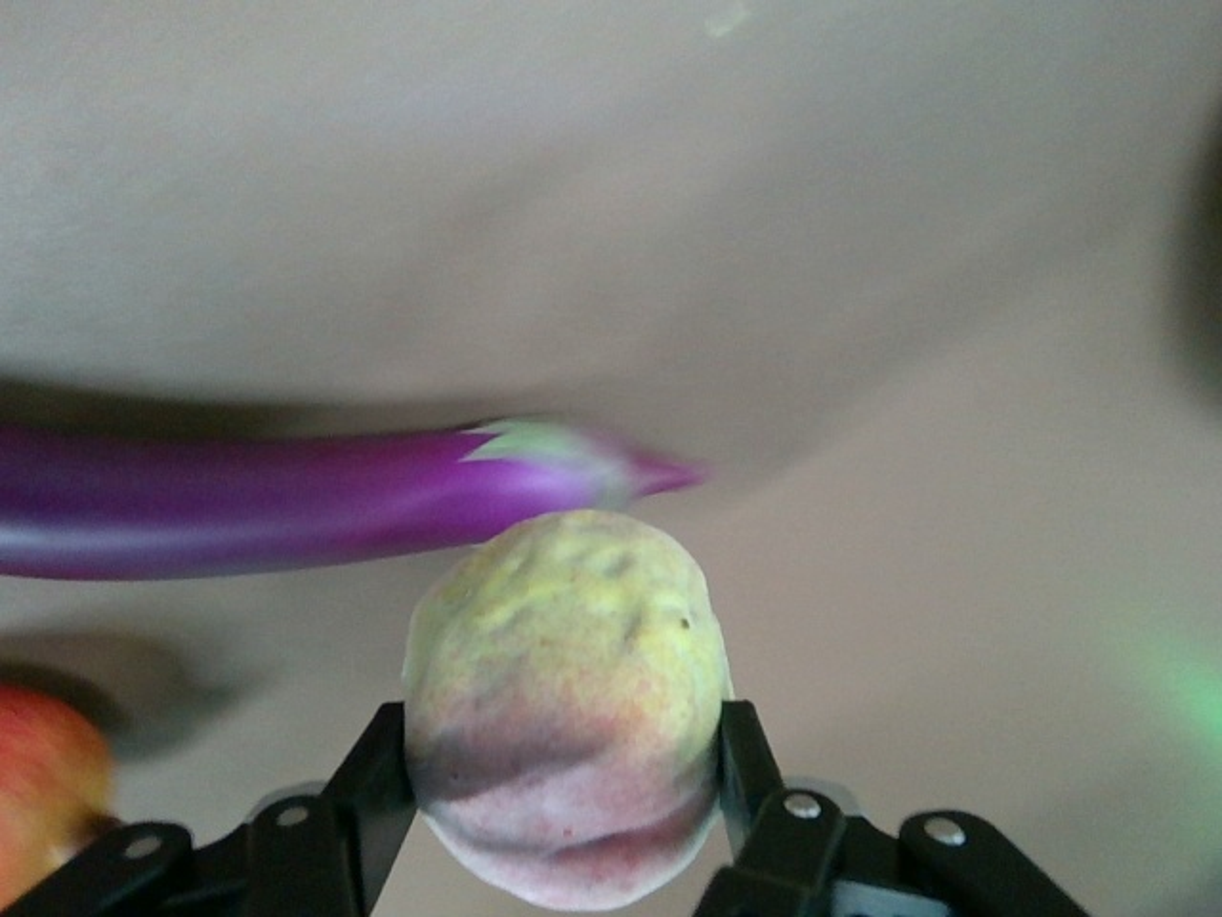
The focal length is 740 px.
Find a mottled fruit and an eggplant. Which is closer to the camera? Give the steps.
Mottled fruit: at (571, 698), depth ~ 12.7 cm
Eggplant: at (268, 501), depth ~ 20.3 cm
Compare the depths: 12.7 < 20.3
Closer to the camera: mottled fruit
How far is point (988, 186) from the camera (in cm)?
22.9
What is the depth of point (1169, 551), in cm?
33.2
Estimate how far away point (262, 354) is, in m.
0.213
